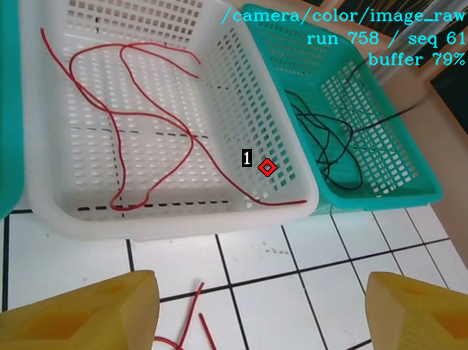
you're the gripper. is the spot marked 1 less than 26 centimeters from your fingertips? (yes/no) No
